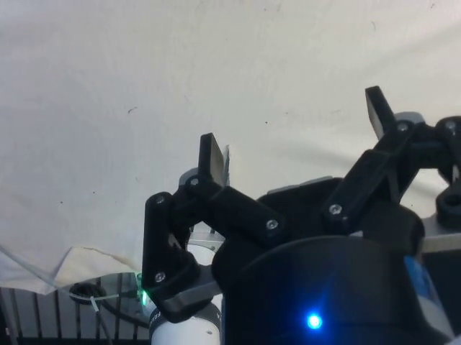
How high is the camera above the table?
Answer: 0.567 m.
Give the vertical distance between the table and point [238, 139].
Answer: 0.000 m.
